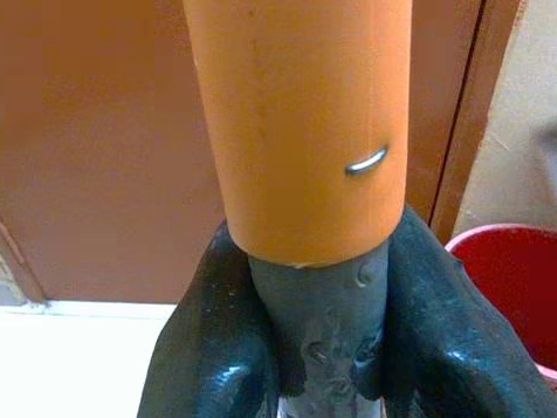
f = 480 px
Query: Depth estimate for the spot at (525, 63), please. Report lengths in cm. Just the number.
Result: 58.2
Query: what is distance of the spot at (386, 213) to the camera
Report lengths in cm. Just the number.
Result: 6.1
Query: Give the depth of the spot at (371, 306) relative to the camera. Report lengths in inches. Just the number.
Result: 2.6
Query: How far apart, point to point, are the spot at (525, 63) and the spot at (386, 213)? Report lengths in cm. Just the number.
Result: 62.3
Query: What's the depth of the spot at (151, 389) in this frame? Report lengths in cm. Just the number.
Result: 6.0
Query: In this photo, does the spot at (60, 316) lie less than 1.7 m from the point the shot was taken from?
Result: Yes
